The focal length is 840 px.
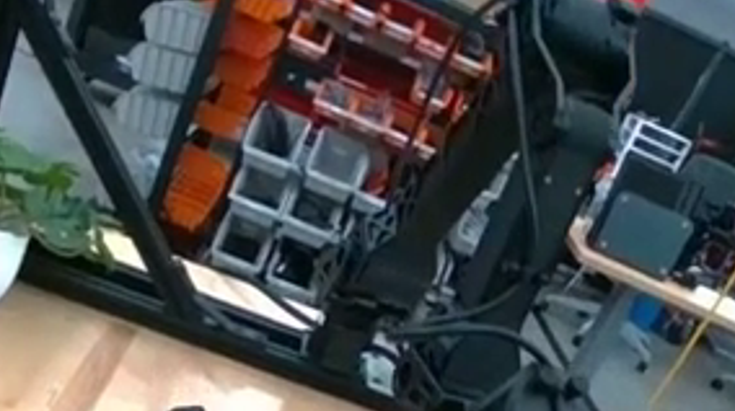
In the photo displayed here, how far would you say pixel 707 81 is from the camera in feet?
17.37

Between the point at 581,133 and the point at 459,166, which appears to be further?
the point at 459,166

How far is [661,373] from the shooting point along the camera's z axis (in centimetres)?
416.3

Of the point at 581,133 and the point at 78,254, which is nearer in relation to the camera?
the point at 581,133

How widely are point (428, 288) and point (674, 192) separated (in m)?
2.02

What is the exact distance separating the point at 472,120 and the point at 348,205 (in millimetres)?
1937

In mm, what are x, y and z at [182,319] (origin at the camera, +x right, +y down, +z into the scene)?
(-166, 103, 741)

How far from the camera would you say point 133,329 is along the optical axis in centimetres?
71.9

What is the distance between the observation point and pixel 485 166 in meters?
0.62

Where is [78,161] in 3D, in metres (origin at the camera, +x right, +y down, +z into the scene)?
(-0.249, -0.036, 0.727)

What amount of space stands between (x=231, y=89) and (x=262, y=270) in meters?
0.67

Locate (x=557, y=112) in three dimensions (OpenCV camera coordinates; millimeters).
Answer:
(112, -54, 509)

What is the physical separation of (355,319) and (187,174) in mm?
2255

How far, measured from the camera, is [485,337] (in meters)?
0.53

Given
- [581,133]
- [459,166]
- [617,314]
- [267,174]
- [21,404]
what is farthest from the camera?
[617,314]

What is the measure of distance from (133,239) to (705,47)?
5174 millimetres

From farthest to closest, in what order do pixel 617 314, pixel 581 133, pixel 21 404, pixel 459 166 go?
1. pixel 617 314
2. pixel 459 166
3. pixel 21 404
4. pixel 581 133

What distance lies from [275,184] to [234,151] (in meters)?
0.32

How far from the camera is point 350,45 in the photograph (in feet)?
8.60

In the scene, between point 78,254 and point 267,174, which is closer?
point 78,254

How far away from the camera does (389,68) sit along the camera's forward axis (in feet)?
8.34

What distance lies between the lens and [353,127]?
2541mm

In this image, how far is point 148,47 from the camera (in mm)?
2981
